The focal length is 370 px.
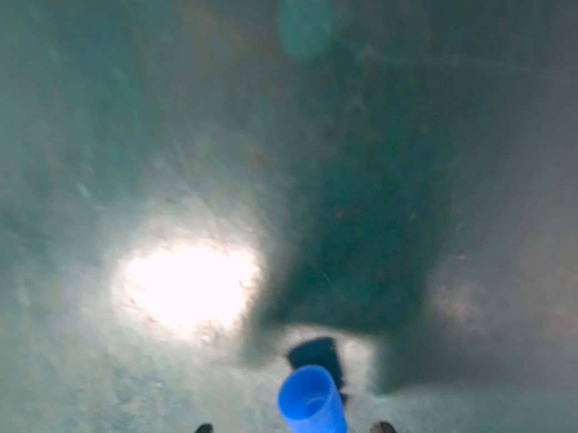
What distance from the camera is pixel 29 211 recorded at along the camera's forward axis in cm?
10.1

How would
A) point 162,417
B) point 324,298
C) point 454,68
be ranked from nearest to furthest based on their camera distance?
point 454,68 → point 324,298 → point 162,417

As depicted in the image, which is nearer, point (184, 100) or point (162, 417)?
point (184, 100)

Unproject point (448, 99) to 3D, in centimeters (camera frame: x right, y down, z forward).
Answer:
(3.2, -2.2, 7.6)

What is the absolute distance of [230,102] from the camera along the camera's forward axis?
0.083 meters

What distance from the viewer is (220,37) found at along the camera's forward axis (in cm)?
7.9

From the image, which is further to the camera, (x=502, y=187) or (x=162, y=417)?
(x=162, y=417)

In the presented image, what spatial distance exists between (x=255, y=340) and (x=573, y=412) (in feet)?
0.278

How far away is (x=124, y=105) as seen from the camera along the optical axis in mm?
87

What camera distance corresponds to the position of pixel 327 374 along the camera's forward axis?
9.8 centimetres

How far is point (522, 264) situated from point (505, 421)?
0.146 feet

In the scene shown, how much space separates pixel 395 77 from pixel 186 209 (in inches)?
2.18

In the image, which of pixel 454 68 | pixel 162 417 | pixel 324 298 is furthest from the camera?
pixel 162 417

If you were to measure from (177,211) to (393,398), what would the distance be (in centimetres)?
7.5

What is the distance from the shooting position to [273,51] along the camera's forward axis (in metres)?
0.078

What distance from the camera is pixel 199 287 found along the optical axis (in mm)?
100

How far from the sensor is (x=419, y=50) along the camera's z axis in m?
0.074

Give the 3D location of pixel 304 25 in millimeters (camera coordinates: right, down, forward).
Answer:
(3, -35, 76)

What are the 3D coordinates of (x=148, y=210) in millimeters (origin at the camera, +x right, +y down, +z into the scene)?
(-36, -1, 95)

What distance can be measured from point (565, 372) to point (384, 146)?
0.071 m

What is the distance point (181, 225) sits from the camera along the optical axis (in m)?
0.095

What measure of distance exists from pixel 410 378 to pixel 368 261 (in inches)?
1.37

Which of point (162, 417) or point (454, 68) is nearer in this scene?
point (454, 68)
